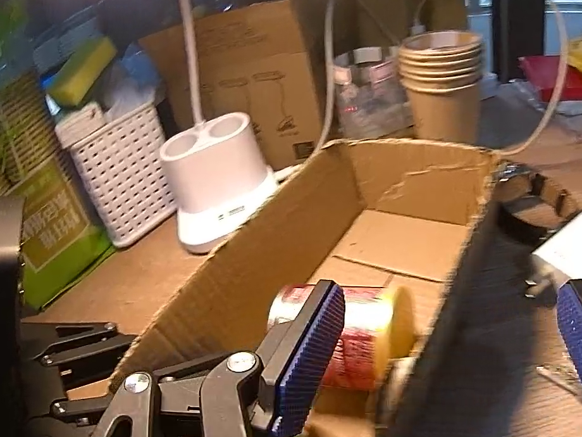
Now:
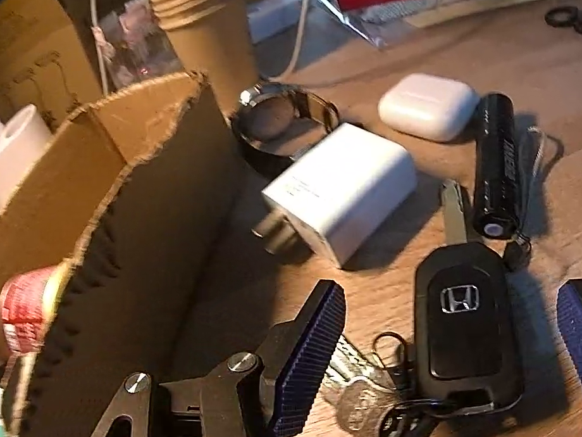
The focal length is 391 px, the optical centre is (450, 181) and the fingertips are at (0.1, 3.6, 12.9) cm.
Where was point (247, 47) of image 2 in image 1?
[476, 120]
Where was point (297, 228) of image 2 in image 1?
[555, 281]
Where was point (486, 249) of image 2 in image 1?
out of view
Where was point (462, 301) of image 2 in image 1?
out of view
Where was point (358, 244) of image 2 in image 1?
out of view
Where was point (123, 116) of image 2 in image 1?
[379, 160]
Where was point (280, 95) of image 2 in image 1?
[523, 174]
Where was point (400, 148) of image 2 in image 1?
out of view
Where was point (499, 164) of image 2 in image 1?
out of view
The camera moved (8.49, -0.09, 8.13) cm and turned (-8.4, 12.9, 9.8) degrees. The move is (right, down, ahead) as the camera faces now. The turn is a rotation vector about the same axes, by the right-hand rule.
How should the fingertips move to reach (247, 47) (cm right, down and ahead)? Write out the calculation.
In image 1: (476, 120)
Lens distortion: too large to triangulate
Depth ≈ 25.1 cm
Right of the camera ≈ -15.2 cm
Down from the camera ≈ -10.0 cm
Offset = (right, down, depth) - fingertips = (-15.2, -10.0, 25.1) - (0.1, 3.6, 12.9) = (-15.3, -13.6, 12.2) cm
Between the fingers? no
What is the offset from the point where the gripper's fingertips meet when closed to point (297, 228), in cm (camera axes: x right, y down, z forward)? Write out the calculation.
In image 1: (555, 281)
Lens distortion: too large to triangulate
Depth ≈ 16.1 cm
Right of the camera ≈ -6.7 cm
Down from the camera ≈ 2.1 cm
Offset = (right, down, depth) - fingertips = (-6.7, 2.1, 16.1) - (0.1, 3.6, 12.9) = (-6.8, -1.5, 3.2) cm
Between the fingers? no
